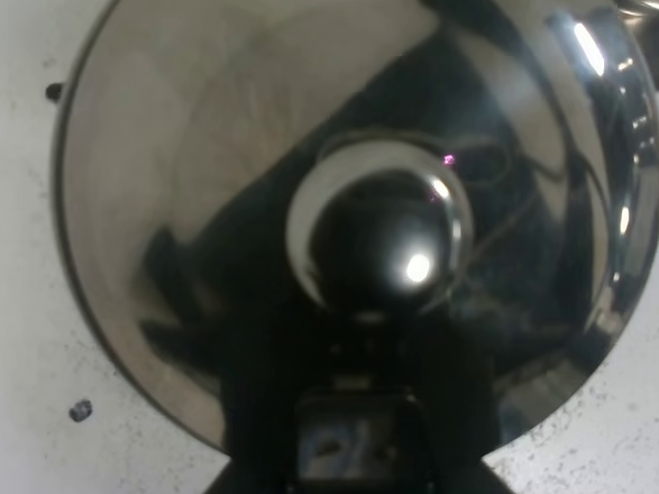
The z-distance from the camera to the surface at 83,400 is 22.5 cm.
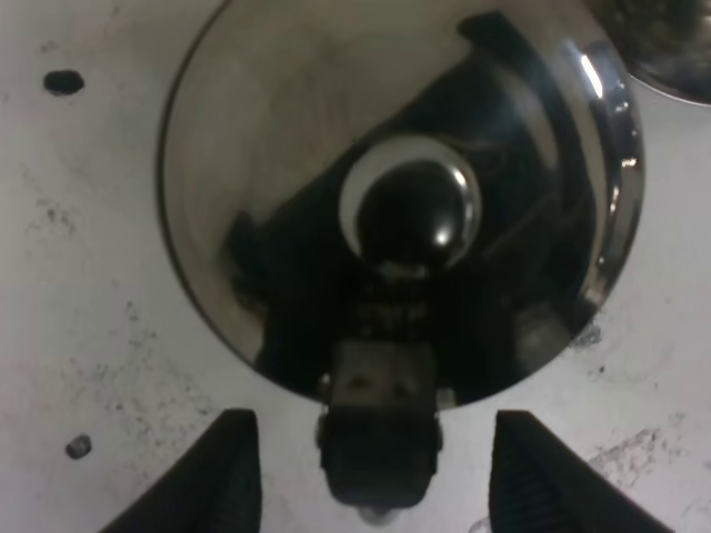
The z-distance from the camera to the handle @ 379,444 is 9.8 cm.
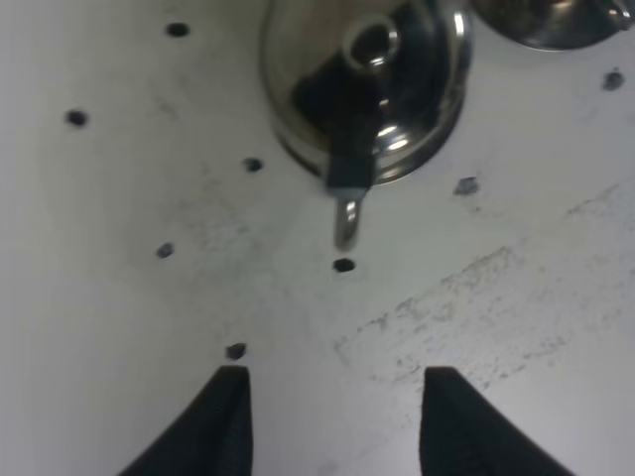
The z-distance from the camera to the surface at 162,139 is 29.8 cm.
